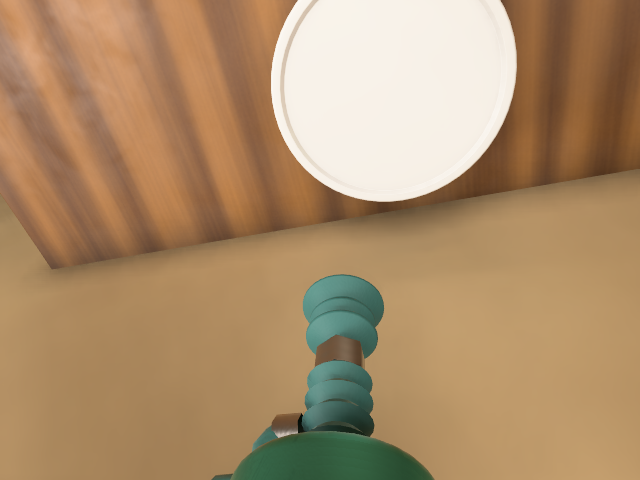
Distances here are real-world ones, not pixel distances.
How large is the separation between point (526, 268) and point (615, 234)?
0.205 feet

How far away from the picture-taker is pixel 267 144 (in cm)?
31.8

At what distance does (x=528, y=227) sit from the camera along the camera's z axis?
272 millimetres

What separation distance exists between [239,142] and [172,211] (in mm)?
93

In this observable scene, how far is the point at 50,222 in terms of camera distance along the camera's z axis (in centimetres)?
37.3

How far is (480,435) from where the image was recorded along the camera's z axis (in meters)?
0.158

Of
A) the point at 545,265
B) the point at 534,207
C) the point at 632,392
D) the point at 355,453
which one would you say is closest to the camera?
the point at 355,453

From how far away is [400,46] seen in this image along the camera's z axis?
19.7cm

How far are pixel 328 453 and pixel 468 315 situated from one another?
17.2 centimetres

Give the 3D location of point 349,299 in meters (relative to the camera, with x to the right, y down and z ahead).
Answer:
(0.008, 0.017, 0.112)

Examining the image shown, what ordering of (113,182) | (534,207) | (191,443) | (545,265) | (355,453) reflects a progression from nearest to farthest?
1. (355,453)
2. (191,443)
3. (545,265)
4. (534,207)
5. (113,182)

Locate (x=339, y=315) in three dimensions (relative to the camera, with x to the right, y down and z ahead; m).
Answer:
(0.005, 0.020, 0.106)

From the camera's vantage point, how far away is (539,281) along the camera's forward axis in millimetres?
225

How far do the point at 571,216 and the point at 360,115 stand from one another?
167 mm

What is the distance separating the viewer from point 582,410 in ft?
0.516

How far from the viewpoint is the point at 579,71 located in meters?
0.274

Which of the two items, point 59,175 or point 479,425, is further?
point 59,175

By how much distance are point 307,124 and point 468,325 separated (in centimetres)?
13.8

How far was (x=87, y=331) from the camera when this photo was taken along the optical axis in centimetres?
28.9

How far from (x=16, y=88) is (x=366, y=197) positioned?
289mm

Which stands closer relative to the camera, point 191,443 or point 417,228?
point 191,443

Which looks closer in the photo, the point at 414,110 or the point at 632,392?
the point at 632,392

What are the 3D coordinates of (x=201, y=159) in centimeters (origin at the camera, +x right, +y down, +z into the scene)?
(-9.7, -6.6, 32.9)
